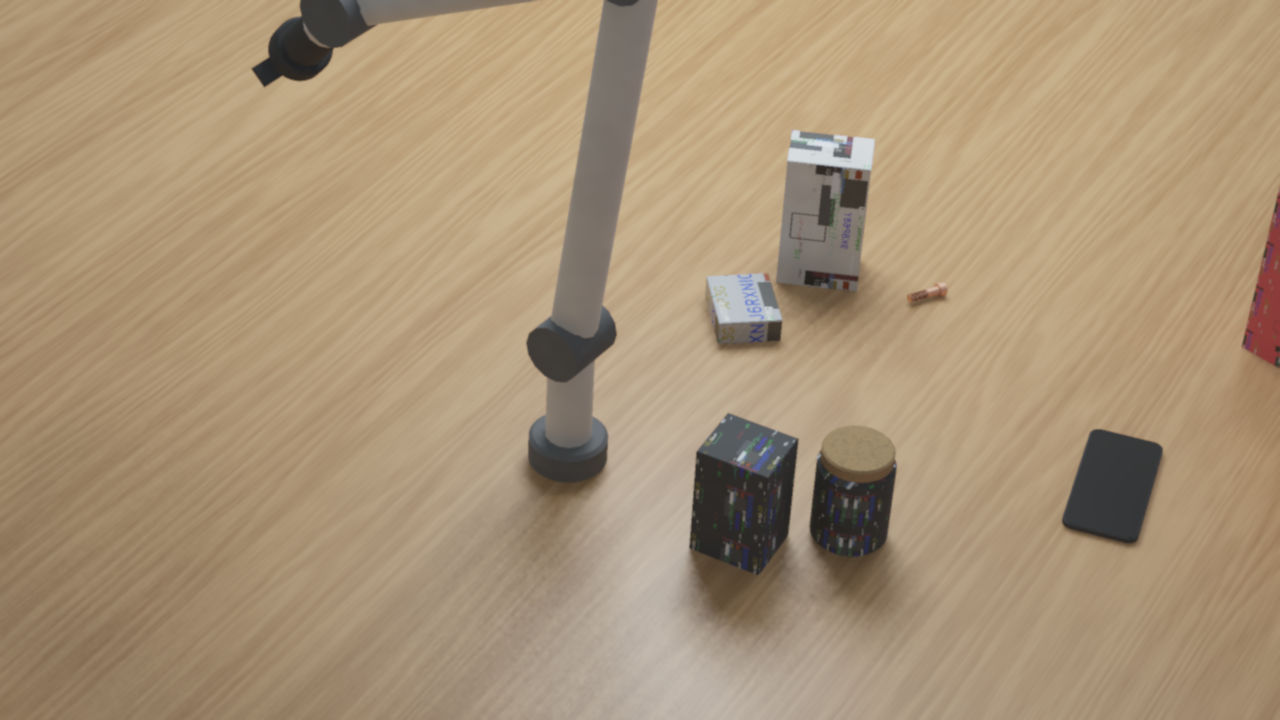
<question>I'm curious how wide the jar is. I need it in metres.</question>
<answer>0.08 m</answer>
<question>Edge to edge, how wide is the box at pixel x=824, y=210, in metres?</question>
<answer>0.09 m</answer>
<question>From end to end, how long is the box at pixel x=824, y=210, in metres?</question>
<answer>0.17 m</answer>
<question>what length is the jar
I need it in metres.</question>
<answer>0.13 m</answer>
